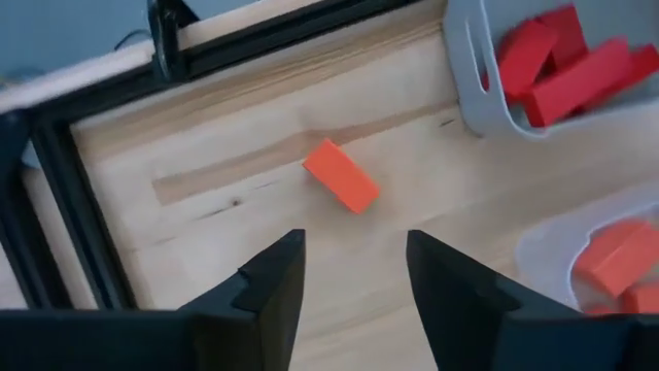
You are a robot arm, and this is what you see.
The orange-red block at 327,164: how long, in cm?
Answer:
6.1cm.
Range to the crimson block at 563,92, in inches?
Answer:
10.1in.
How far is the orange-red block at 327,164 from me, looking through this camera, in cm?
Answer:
26.5cm.
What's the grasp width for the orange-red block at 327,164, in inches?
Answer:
1.1in.
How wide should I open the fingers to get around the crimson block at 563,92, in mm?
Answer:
32mm.
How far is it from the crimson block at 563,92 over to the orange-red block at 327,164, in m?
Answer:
0.191m.
